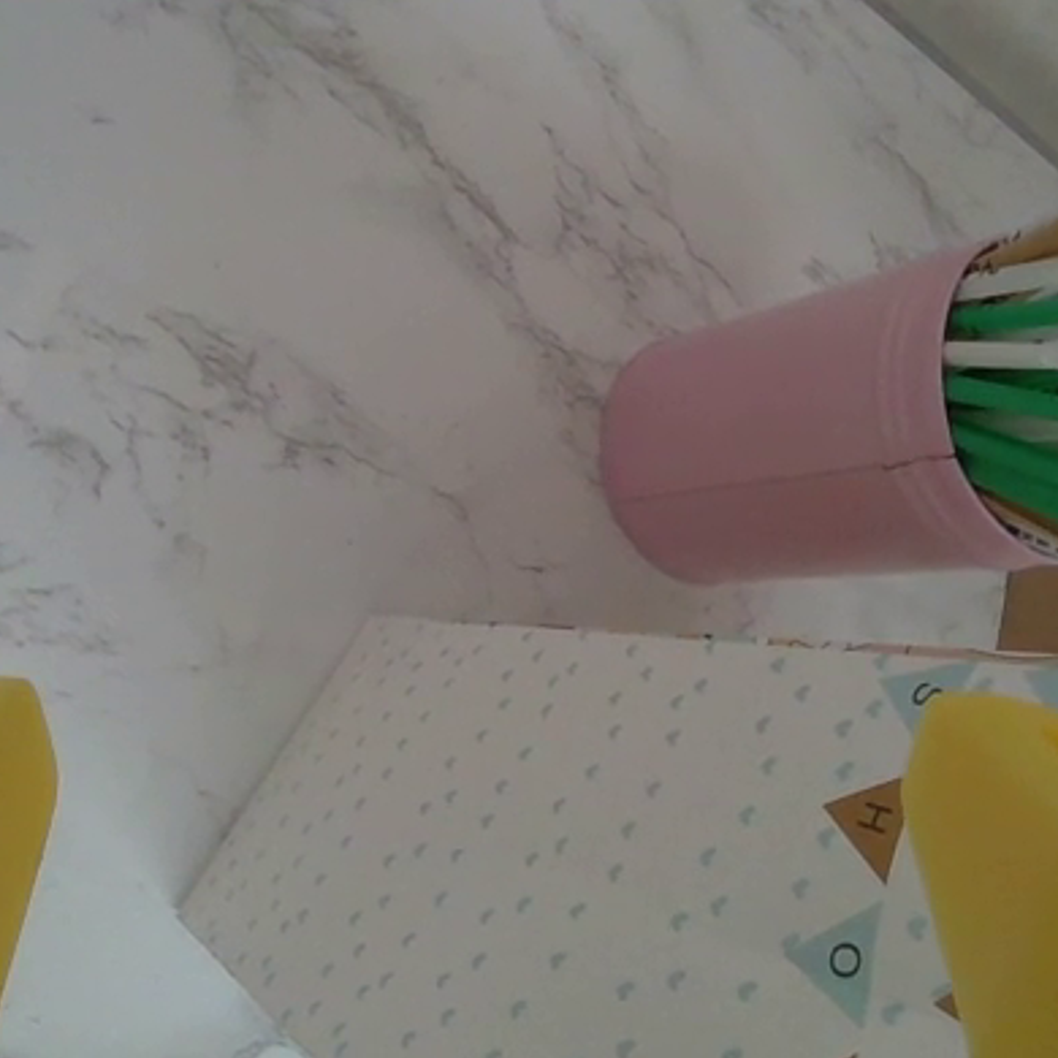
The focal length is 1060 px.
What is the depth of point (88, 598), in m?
0.319
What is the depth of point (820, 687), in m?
0.194
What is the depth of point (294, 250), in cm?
37.2
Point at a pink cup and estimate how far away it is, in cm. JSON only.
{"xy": [774, 440], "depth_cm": 34.8}
